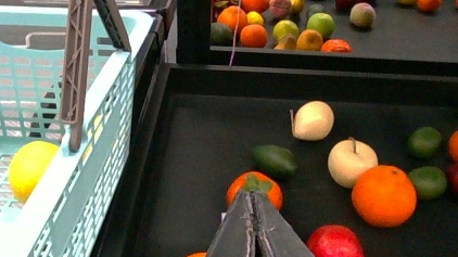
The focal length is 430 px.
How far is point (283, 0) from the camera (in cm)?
144.1
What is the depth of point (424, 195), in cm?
72.9
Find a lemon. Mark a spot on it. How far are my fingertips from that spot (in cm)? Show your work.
Where the fingertips would meet: pixel (246, 205), depth: about 10.2 cm
Lemon: pixel (29, 163), depth: about 46.3 cm
Ahead = object depth - fingertip depth = 46.3 - 10.2 = 36.1 cm
Right of the fingertips: about -20.1 cm
Down from the fingertips: about 3.1 cm
Total distance = sqrt(ahead^2 + right^2 + down^2) = sqrt(36.1^2 + (-20.1)^2 + 3.1^2) = 41.4 cm
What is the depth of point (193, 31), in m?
0.977
